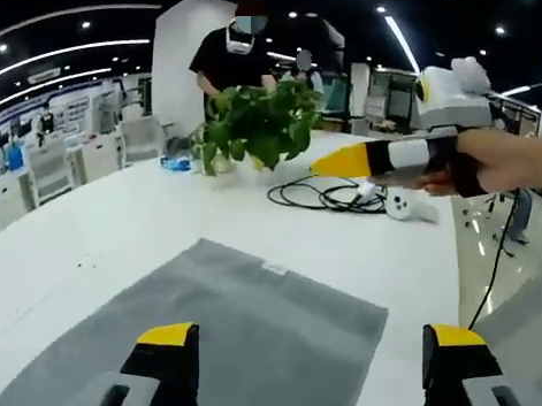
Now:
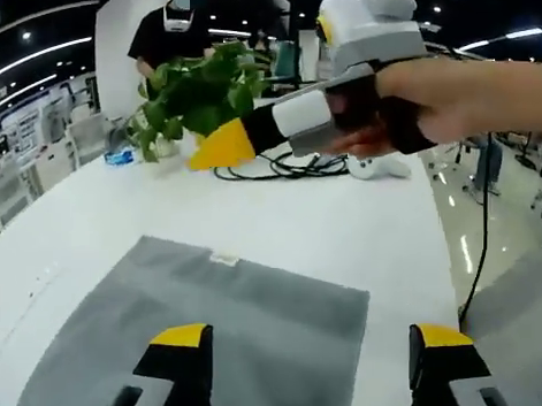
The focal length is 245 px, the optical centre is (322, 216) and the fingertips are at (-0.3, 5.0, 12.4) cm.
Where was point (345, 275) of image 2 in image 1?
[372, 294]
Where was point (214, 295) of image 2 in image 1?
[264, 294]
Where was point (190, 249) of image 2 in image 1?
[245, 256]
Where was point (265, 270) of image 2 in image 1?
[308, 282]
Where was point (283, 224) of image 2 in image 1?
[327, 248]
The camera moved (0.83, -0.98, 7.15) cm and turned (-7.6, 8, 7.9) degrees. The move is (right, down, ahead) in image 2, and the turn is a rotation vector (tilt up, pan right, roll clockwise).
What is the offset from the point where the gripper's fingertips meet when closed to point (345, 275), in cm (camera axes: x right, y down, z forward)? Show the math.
Match in image 1: (372, 294)
Lens distortion: too large to triangulate
Estimated depth ≈ 28.0 cm
Right of the camera ≈ 2.8 cm
Down from the camera ≈ 6.9 cm
Offset = (right, down, depth) - fingertips = (2.8, 6.9, 28.0) - (-0.3, 5.0, 12.4) = (3.1, 1.9, 15.6) cm
If I closed now, would that point be between the fingertips? no
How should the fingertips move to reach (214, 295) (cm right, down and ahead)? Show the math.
Match in image 1: (264, 294)
Lens distortion: too large to triangulate
Estimated depth ≈ 24.2 cm
Right of the camera ≈ -11.9 cm
Down from the camera ≈ 8.6 cm
Offset = (right, down, depth) - fingertips = (-11.9, 8.6, 24.2) - (-0.3, 5.0, 12.4) = (-11.6, 3.6, 11.8) cm
If I closed now, would that point be between the fingertips? no
